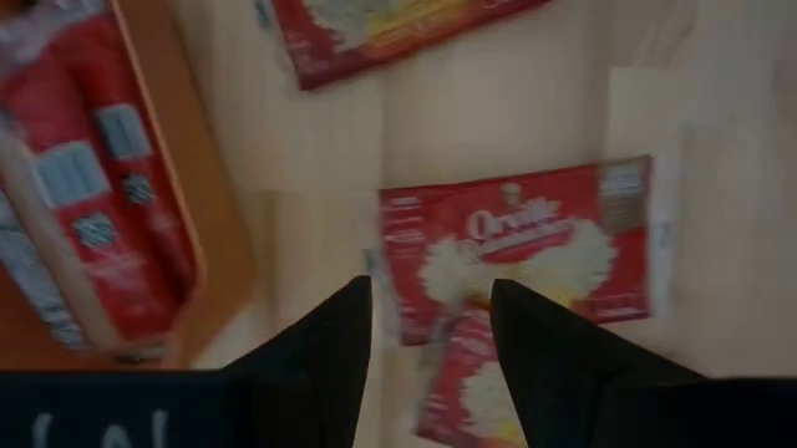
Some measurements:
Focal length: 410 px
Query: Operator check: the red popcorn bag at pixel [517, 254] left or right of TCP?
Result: right
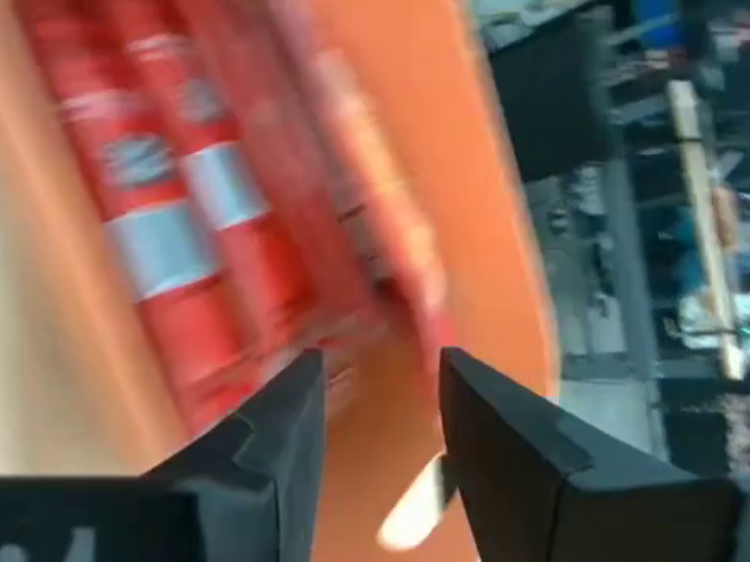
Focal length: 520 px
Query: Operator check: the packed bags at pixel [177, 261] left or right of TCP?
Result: left
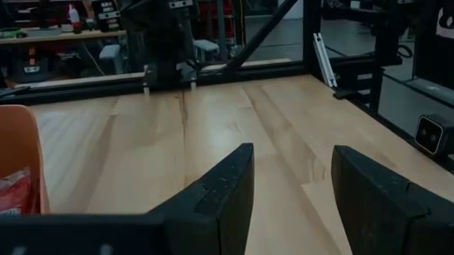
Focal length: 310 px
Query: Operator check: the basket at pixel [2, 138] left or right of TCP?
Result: left
